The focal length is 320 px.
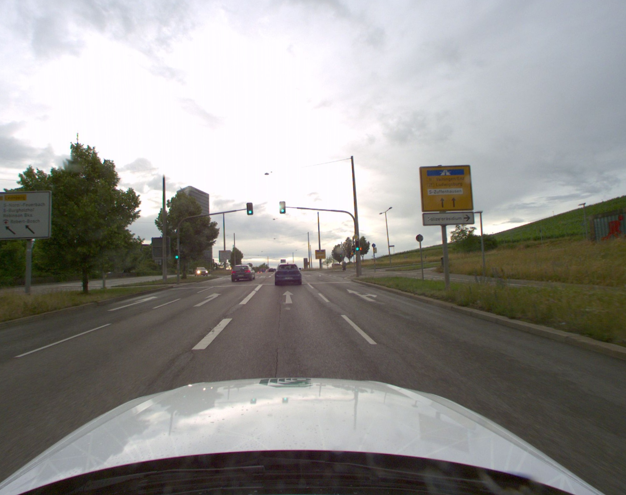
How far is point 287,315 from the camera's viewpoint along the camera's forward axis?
8806 mm

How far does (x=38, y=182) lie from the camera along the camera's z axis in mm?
14747

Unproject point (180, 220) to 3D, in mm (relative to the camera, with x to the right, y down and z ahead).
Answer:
(-14275, -2819, 32500)

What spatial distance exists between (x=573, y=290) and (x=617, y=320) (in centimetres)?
319

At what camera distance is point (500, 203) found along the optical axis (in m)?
12.6

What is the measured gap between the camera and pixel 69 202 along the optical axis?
15.0 meters

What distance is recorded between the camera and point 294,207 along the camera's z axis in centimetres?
2769

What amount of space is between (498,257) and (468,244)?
123 ft

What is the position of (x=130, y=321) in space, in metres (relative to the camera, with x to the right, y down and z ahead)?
(-5.26, 2.09, 8.46)

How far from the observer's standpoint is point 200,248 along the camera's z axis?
109 ft

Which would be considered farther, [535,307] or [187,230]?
[187,230]

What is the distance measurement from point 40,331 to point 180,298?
726 cm

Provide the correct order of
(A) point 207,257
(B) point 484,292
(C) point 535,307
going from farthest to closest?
(A) point 207,257 → (B) point 484,292 → (C) point 535,307

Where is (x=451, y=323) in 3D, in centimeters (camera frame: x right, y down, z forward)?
(314, 173, 761)

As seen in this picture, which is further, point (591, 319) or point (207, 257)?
point (207, 257)

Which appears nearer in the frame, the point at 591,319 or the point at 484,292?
the point at 591,319

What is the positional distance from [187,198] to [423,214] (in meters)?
28.9

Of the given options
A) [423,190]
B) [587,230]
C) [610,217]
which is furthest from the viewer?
[587,230]

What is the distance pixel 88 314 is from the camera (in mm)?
10307

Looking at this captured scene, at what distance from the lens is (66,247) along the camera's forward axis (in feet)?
49.6

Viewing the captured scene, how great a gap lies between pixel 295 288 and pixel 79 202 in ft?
41.6

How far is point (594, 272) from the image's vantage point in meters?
13.7

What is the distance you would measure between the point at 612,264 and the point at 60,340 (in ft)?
63.4
